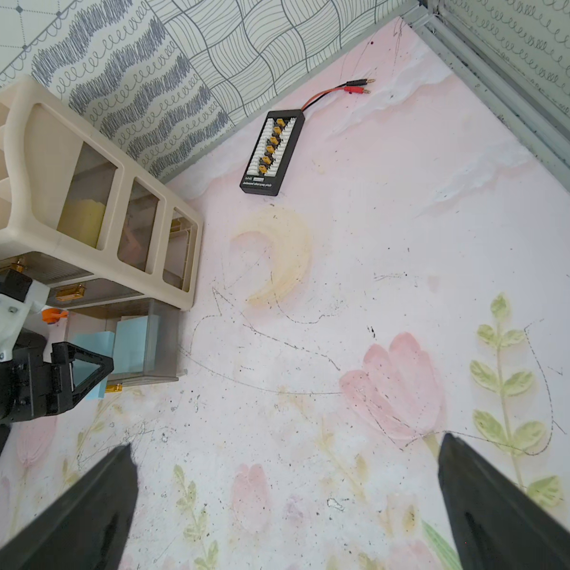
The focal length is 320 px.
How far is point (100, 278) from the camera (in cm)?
37.4
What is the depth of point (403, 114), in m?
0.459
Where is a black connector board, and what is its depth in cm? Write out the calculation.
Position in the image: (281, 129)
Edges: (257, 193), (288, 110)
Span in the image = sqrt((288 - 257)^2 + (193 - 110)^2) = 89 px
Actual span ≈ 14.7 cm
Distance = focal length * actual span / span in the image = 320 * 14.7 / 89 = 52.9 cm
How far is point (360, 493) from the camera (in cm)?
32.7
